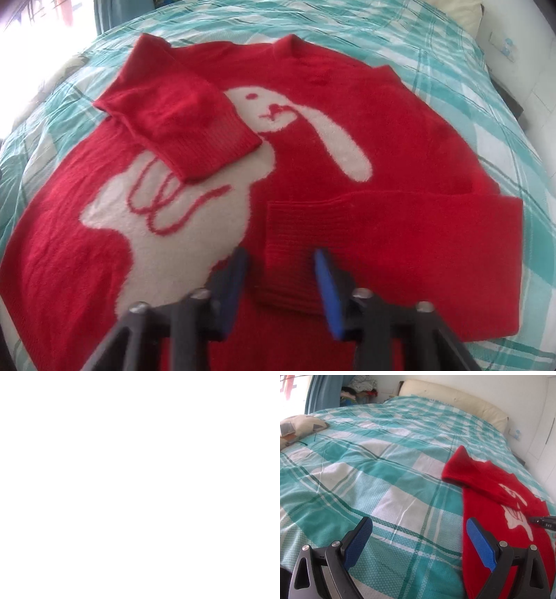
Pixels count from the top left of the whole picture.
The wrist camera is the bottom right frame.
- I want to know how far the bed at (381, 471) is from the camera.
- By my estimate, the bed at (381, 471) is 247 mm from the camera.
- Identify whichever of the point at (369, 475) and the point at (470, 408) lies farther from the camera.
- Depth comparison of the point at (369, 475) and the point at (470, 408): the farther is the point at (470, 408).
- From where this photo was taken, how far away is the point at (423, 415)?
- The distance between the lens and the point at (423, 415) is 1032 mm.
